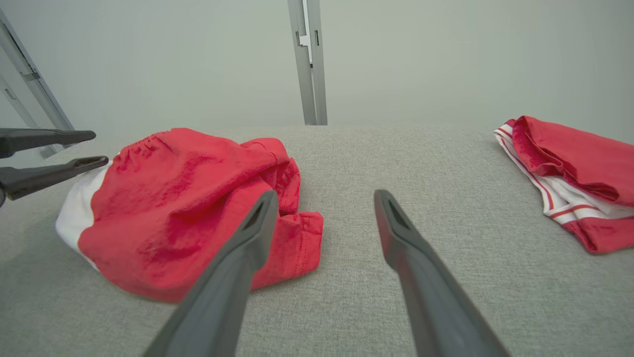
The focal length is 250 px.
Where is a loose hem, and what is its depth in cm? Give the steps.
Location: (310, 243)
Edge pixels: (308, 271), (311, 213)
Apparent size = sqrt((311 - 308)^2 + (271 - 213)^2) = 58 px
Physical size: about 4.6 cm
Depth = focal length * physical size / apparent size = 250 * 4.6 / 58 = 19.8 cm
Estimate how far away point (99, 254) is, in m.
0.18
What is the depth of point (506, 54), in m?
0.59
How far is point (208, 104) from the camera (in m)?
0.82
